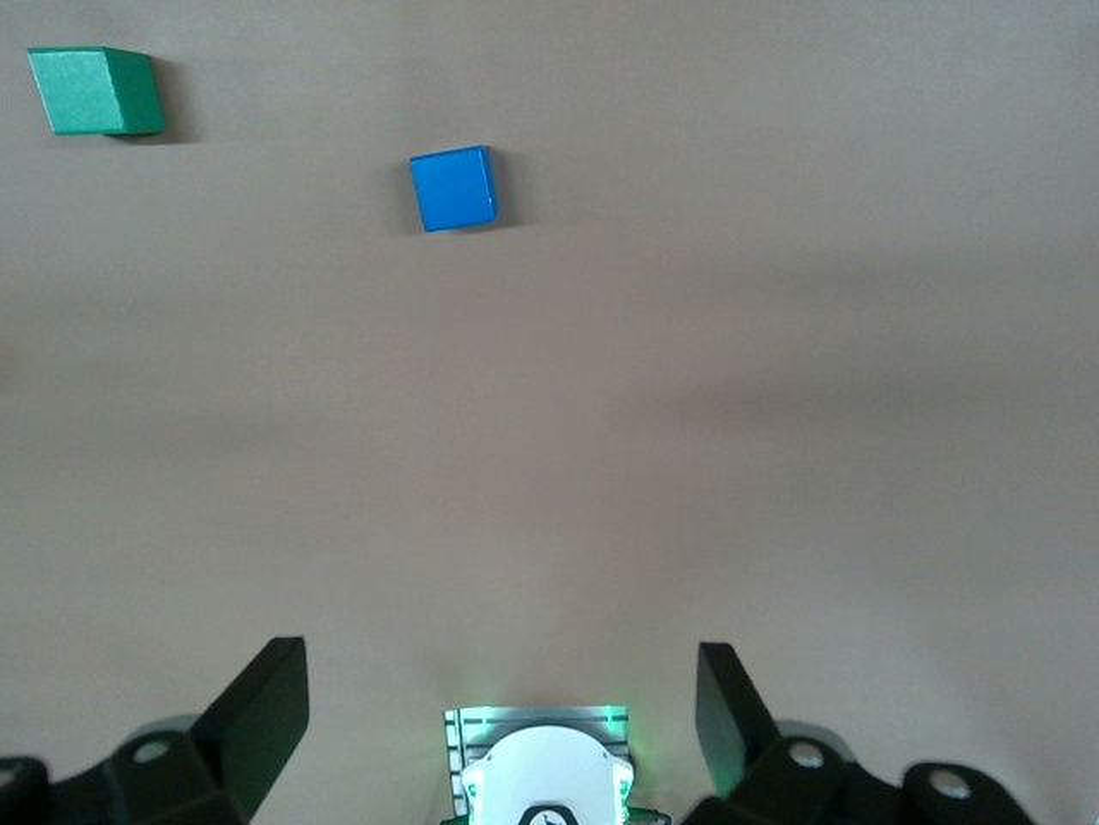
Q: If the image were mirrored left to right before planning, on which side, left or right, would the green cube at (97, 90) appear?
a) right
b) left
A: a
Q: Sweeping your gaze from the left side of the picture, which of the green cube at (97, 90) or the blue block at (455, 193) would you notice later?
a) the green cube
b) the blue block
A: b
